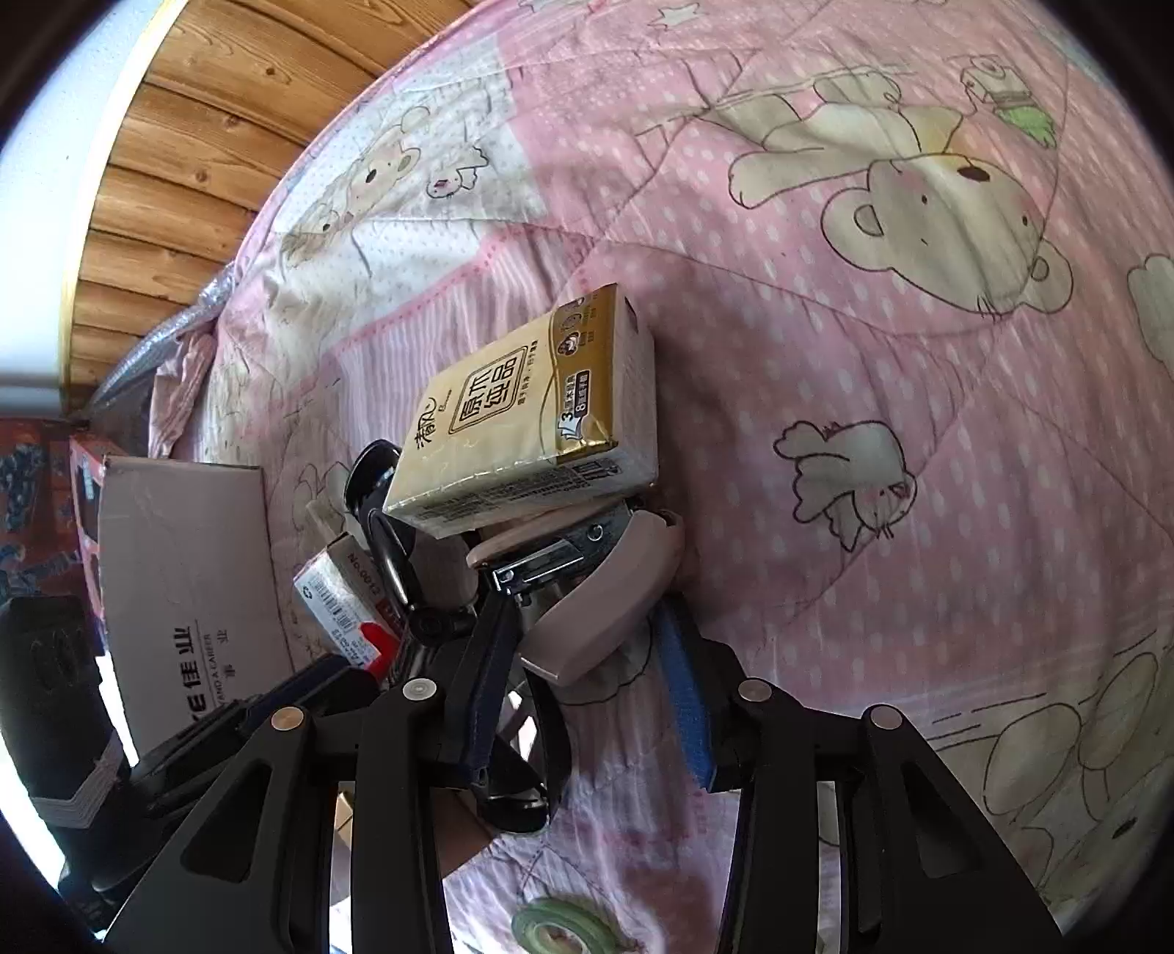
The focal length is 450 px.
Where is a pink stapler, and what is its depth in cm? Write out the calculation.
Location: (544, 564)
Opposite edges: (557, 510), (626, 638)
Size in the image = sqrt((626 - 557)^2 + (638 - 510)^2) = 145 px
Actual size ≈ 3.7 cm
Distance = focal length * actual size / size in the image = 450 * 3.7 / 145 = 11.5 cm
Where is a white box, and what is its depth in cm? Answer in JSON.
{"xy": [213, 614], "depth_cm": 19.5}
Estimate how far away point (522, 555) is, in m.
0.125
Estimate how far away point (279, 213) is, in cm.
28.2
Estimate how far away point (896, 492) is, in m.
0.093
